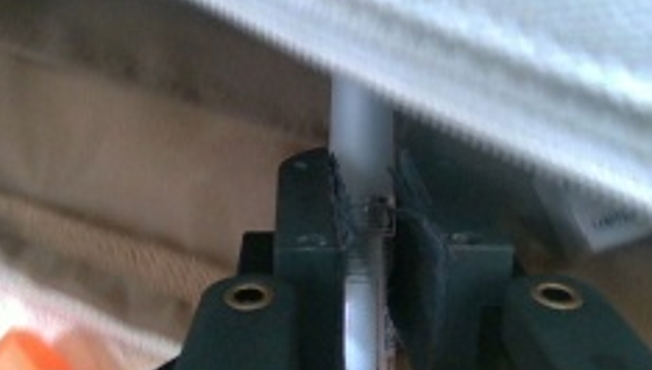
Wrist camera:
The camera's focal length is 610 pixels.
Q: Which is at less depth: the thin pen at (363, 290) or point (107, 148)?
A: It's the thin pen at (363, 290).
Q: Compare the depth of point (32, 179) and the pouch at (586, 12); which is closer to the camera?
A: I'd say the pouch at (586, 12).
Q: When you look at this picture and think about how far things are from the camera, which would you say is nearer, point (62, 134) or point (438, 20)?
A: Point (438, 20), I think.
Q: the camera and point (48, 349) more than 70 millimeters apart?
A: Yes
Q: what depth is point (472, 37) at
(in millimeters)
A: Roughly 63 millimeters.
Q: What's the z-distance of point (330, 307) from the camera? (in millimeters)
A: The camera is 71 millimeters from point (330, 307).
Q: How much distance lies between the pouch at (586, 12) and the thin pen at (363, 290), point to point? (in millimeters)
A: My estimate is 50 millimeters.
